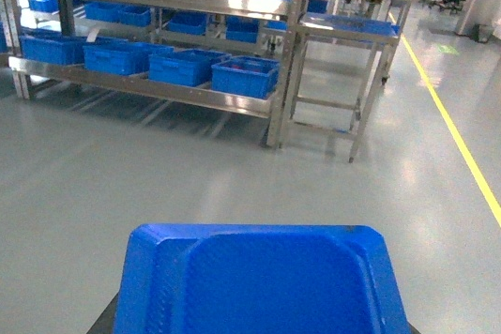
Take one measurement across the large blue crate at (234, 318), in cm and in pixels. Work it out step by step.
Physical span ≈ 5.0 cm
Opposite edges: (115, 318), (405, 318)
Span in pixels = 405 − 115 = 290 px
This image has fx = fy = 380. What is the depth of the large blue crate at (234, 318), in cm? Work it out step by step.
Distance = focal length × physical span / span in pixels = 380 × 5.0 / 290 = 6.6 cm
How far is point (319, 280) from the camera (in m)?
0.067
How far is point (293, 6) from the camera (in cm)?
202.6
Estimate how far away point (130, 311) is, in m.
0.064
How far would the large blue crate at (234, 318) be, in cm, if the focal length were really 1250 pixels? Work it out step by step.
Distance = focal length × physical span / span in pixels = 1250 × 5.0 / 290 = 21.6 cm
